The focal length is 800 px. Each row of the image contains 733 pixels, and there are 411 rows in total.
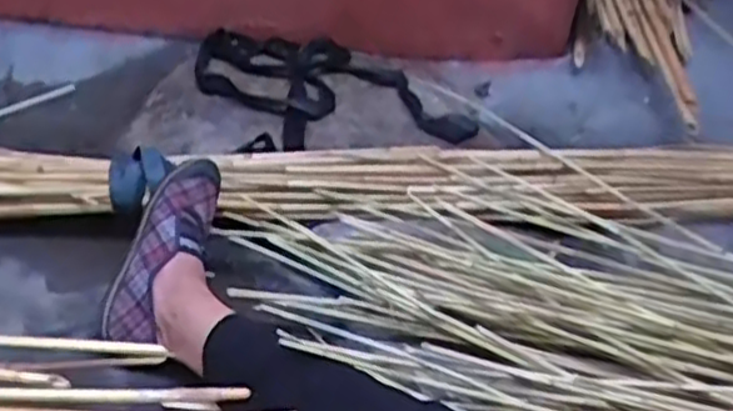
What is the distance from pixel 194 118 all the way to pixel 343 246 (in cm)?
40.6

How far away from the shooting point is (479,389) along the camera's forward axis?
0.804 metres

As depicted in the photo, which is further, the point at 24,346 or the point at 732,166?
the point at 732,166

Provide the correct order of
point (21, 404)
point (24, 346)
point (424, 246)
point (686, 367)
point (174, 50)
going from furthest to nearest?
point (174, 50) > point (424, 246) > point (686, 367) > point (24, 346) > point (21, 404)

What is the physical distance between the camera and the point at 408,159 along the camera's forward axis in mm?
1004

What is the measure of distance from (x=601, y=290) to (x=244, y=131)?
591 mm

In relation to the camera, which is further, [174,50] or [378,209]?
[174,50]

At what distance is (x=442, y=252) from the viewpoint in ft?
3.082

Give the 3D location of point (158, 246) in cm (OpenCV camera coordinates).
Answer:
(-23.3, 4.6, 89.0)

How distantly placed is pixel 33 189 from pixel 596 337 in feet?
2.342

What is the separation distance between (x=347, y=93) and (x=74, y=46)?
467 millimetres

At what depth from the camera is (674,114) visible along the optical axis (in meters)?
1.296

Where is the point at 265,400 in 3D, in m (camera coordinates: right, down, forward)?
(-0.083, 0.162, 0.659)

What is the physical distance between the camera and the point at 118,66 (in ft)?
4.540

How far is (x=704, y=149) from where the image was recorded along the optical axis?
1.088 metres

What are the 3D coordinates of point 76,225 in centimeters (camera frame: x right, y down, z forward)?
(-37.8, 2.6, 103.7)

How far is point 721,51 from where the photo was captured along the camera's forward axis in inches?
54.08

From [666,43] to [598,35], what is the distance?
0.116 m

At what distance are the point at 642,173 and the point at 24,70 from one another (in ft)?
3.270

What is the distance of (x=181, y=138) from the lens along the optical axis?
1.183 m

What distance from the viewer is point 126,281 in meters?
0.866

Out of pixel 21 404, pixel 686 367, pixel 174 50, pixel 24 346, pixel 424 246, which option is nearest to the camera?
pixel 21 404

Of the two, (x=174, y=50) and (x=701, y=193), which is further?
(x=174, y=50)
